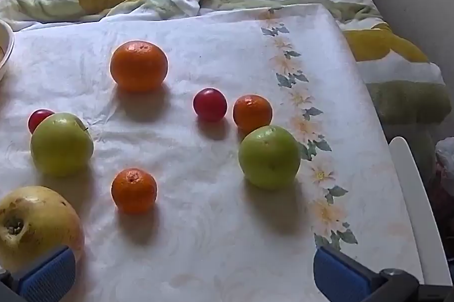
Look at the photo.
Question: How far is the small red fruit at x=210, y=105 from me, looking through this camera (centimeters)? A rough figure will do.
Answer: 34 cm from the camera.

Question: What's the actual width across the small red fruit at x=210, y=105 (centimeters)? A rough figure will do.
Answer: roughly 3 cm

